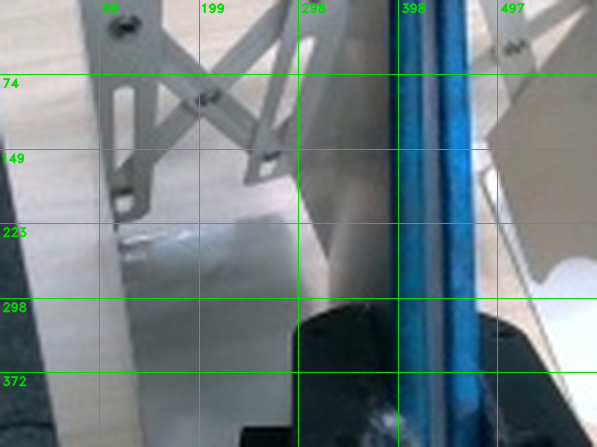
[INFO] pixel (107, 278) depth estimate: 38.5 cm
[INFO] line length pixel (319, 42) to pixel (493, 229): 16.4 cm
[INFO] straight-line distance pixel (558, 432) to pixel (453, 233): 2.2 cm
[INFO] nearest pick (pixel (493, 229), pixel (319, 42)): Pixel (319, 42)
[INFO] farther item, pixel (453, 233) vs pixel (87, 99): Pixel (87, 99)
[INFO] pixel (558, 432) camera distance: 7.7 cm
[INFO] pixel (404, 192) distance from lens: 8.9 cm
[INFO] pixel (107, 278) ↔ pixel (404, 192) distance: 31.1 cm
